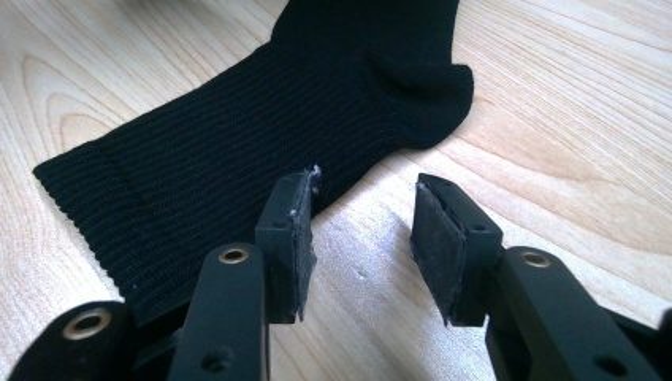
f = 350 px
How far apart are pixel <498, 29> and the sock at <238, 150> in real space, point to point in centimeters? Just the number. 13.7
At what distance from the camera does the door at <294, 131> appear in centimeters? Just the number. not found
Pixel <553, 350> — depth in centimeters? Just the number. 4.8
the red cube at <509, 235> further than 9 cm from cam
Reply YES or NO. not in view
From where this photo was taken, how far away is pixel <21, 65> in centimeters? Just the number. 14.8
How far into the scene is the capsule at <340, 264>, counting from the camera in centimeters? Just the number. capsule not found
